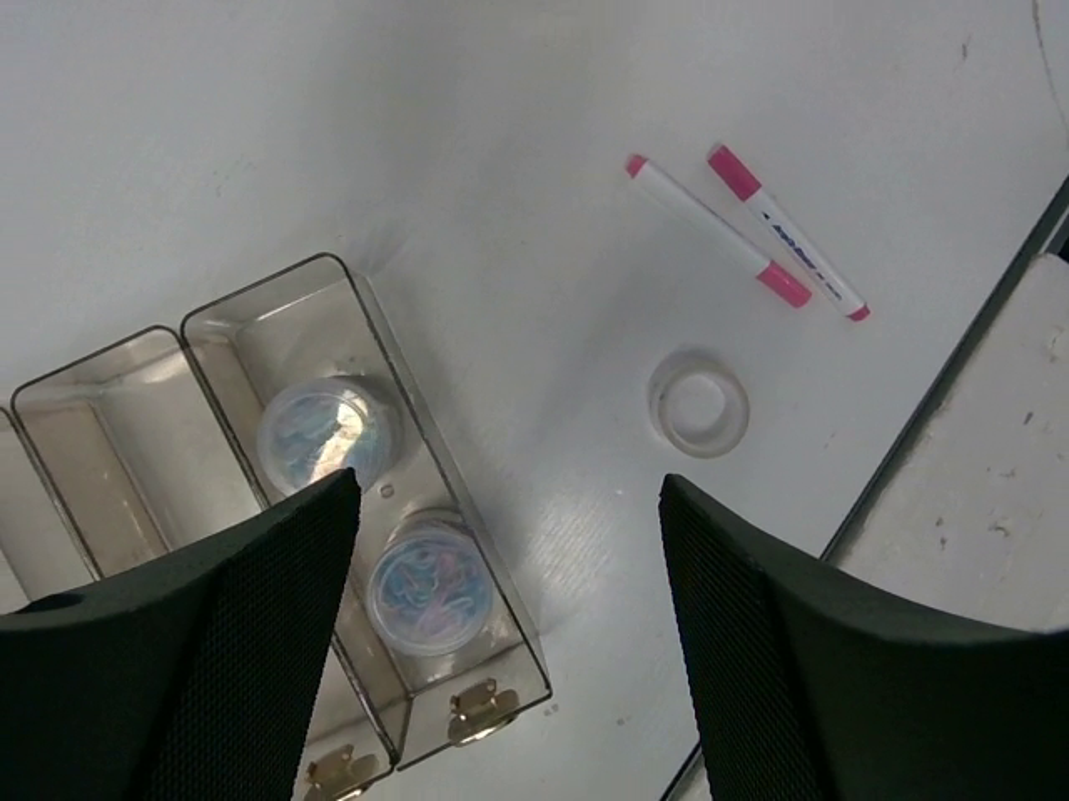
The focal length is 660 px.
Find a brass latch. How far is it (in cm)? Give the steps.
Position in the image: (485, 710)
Edge pixels: (449, 726), (516, 693)
Span in the image = √((516 − 449)² + (726 − 693)²) = 75 px
True span ≈ 3.7 cm
Depth = focal length × true span ÷ span in the image = 660 × 3.7 ÷ 75 = 32.6 cm
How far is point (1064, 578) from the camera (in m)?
0.379
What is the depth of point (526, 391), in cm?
35.3
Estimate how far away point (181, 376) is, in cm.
34.0
